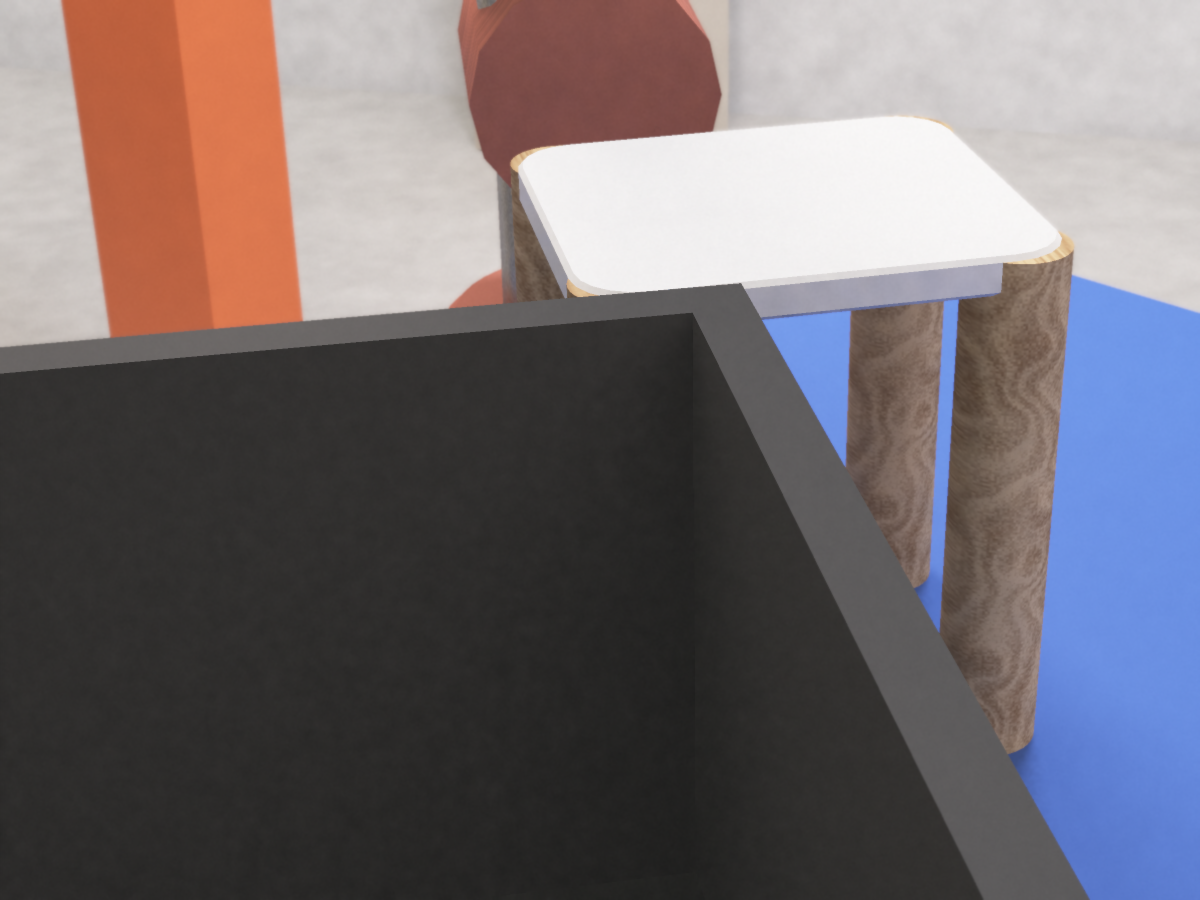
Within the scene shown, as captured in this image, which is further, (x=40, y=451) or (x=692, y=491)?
(x=692, y=491)

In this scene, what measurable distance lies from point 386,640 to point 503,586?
23 mm

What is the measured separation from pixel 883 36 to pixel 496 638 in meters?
2.848

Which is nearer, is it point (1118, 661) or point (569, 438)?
point (569, 438)

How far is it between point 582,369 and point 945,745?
12.8 centimetres

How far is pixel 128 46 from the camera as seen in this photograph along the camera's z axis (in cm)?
181.0

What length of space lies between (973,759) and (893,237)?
17.9 centimetres

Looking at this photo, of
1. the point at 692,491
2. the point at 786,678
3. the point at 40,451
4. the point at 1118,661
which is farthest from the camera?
the point at 1118,661

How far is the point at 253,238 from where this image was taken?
1871 millimetres

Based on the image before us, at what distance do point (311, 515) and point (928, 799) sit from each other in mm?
152

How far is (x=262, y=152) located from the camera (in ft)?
6.065

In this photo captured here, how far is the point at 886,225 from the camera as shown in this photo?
0.403 m

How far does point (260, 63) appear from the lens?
1.817m

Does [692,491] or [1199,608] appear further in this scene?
[1199,608]

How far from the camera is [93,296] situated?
2647 mm

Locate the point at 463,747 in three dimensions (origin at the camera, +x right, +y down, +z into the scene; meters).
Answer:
(-0.025, 0.054, 0.380)

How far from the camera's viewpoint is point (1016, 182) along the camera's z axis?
2.925m

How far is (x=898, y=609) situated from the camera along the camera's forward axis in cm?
26.4

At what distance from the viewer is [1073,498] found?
53.5cm

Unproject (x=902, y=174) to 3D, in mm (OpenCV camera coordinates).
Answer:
(62, -56, 428)

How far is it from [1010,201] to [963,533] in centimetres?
6.6

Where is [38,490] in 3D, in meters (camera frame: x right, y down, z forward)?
(-0.092, 0.007, 0.344)

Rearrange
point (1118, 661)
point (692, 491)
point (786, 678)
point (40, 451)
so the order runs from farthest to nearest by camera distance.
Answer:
point (1118, 661)
point (692, 491)
point (40, 451)
point (786, 678)
